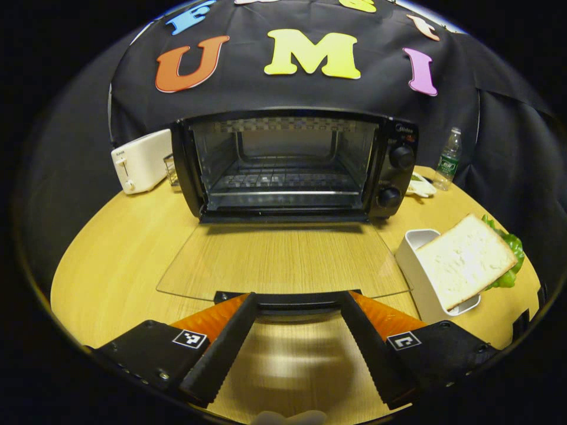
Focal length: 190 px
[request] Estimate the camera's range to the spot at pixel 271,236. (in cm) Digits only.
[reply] 26.9
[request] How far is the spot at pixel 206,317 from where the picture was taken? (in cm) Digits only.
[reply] 9.5
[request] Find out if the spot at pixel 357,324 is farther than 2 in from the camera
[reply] Yes.
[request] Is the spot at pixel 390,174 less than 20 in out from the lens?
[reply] Yes.
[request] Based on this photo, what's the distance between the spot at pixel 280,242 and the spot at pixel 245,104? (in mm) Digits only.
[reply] 515
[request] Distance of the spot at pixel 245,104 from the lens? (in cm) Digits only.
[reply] 50.2
